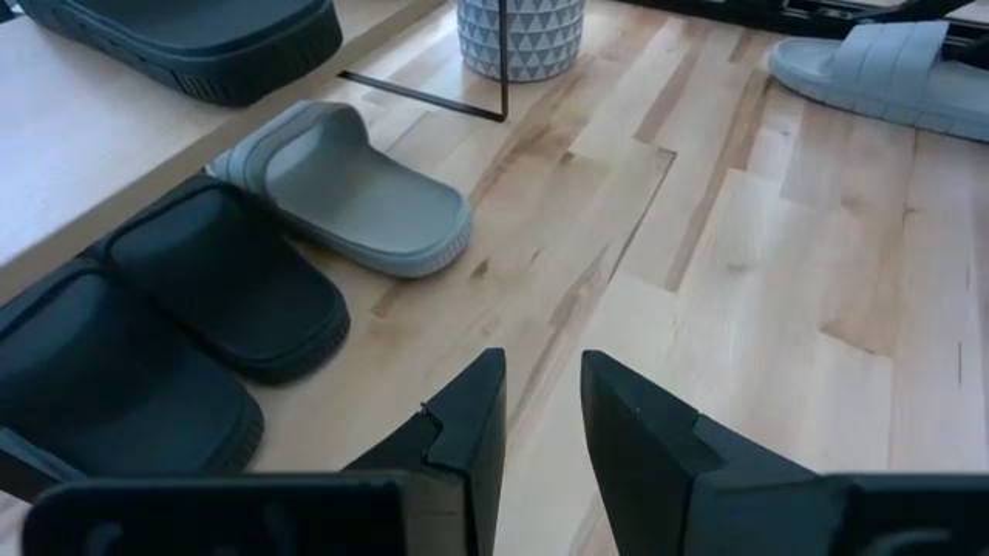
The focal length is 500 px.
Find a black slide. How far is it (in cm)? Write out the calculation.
Position in the image: (201, 252)
Edges: (188, 330), (276, 224)
Size in pixels = √((276 − 188)² + (330 − 224)²) = 138 px
True size ≈ 9.0 cm
Distance = focal length × true size ÷ size in pixels = 500 × 9.0 ÷ 138 = 32.6 cm
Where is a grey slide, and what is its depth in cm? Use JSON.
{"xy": [362, 203], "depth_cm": 36.0}
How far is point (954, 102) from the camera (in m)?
0.439
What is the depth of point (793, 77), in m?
0.503
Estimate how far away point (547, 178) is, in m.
0.418
